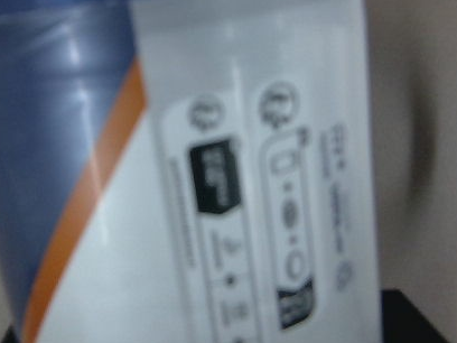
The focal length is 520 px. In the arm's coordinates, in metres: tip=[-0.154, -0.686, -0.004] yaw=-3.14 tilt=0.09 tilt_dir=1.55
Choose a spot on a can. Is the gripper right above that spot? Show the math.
Can: pixel (190, 183)
Spot straight below the gripper: (210, 304)
Offset right in the picture ≈ -0.008 m
Offset up in the picture ≈ 0.065 m
Picture right, in the arm's axes = (cos(yaw), sin(yaw)) = (cos(-3.14), sin(-3.14)) = (-1.000, -0.002)
Picture up, in the arm's axes = (-sin(yaw), cos(yaw)) = (0.002, -1.000)
Move = offset right × picture right + offset up × picture up = -0.008 × (-1.000, -0.002) + 0.065 × (0.002, -1.000) = (0.008, -0.065) m
Goal = tip + move = (-0.154, -0.686) + (0.008, -0.065) = (-0.146, -0.751) m
Distance to move = √(0.008² + (-0.065)²) = 0.065 m
Lined up (within 0.02 m)? 0.065 ≥ 0.02, so no
